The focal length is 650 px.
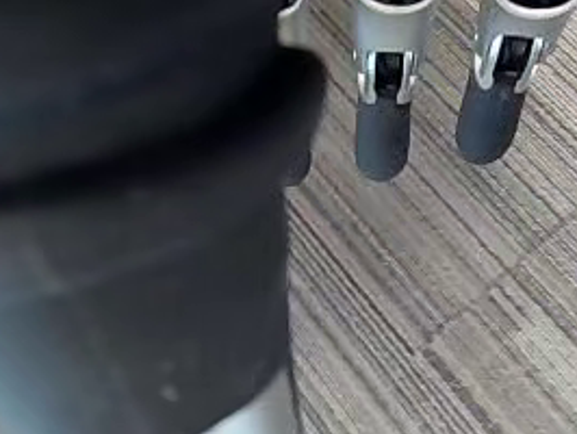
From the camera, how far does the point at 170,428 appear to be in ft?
0.196

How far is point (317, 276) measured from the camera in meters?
0.660

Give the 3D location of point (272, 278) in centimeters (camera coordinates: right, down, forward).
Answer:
(-0.2, 0.6, 6.3)

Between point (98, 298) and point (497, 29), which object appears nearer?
point (98, 298)

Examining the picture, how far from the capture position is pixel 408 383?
0.596 meters

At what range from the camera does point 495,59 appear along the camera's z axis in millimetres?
159

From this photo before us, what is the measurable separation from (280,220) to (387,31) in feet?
0.349

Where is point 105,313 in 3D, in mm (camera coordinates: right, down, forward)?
(-15, 8, 52)

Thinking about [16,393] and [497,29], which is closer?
[16,393]

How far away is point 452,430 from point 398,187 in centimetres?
23.4

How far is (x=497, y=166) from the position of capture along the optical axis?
1.960 ft

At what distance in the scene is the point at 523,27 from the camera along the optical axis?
5.74 inches

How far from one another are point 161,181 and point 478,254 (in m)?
0.570

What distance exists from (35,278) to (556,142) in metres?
0.588

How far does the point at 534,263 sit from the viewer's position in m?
0.566

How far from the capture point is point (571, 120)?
576 mm

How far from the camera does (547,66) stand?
59.5cm

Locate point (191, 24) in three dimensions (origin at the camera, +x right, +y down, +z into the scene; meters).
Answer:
(-0.007, -0.014, 0.051)

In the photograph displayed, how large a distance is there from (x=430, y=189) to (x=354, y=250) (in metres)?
0.093

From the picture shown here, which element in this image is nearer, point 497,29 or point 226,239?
point 226,239
